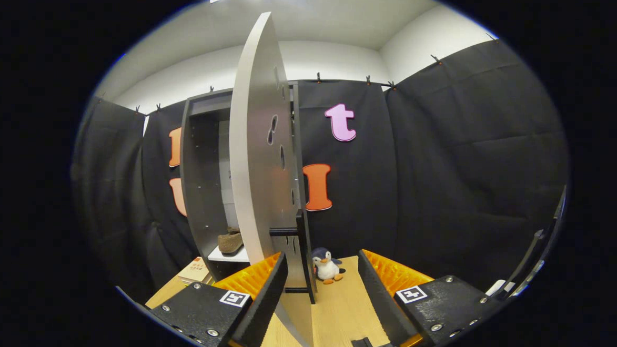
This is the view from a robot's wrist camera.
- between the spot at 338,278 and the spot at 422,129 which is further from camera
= spot at 422,129
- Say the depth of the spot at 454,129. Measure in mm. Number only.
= 551
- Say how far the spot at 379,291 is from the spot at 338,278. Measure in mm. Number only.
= 689
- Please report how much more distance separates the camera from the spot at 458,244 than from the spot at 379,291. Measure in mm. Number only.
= 432
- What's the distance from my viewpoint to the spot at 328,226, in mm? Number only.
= 892
